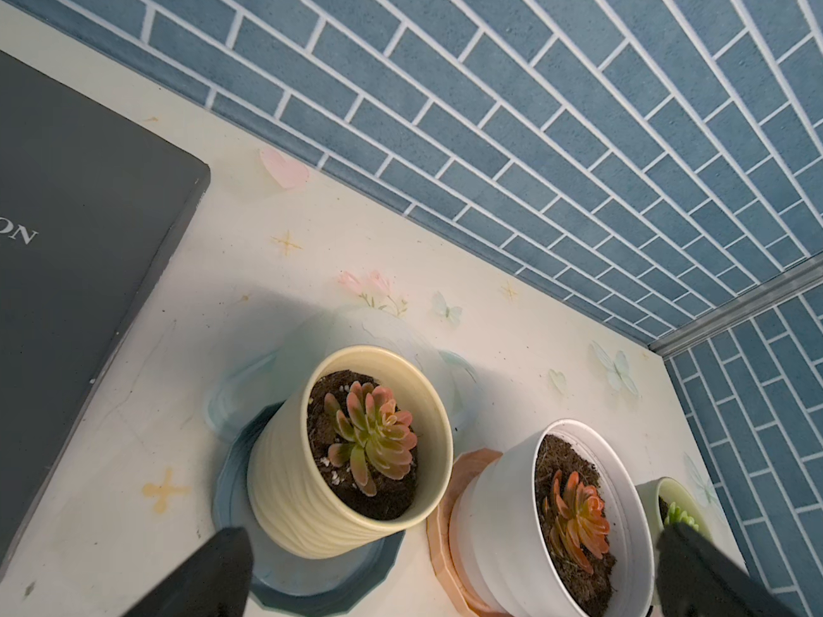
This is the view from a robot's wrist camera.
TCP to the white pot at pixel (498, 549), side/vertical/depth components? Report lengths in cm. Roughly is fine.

3 to the right, 19 down, 12 forward

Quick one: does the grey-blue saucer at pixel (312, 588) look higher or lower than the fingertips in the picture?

Lower.

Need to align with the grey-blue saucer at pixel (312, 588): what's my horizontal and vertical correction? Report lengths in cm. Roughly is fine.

9 to the left, 20 down

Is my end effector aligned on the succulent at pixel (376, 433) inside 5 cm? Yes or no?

No.

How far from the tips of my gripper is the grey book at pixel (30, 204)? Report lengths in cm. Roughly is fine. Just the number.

32

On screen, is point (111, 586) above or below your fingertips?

Below.

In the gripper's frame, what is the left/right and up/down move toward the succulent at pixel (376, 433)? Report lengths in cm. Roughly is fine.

5 to the left, 10 down

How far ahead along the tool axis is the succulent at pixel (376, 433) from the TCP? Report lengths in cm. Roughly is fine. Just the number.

13

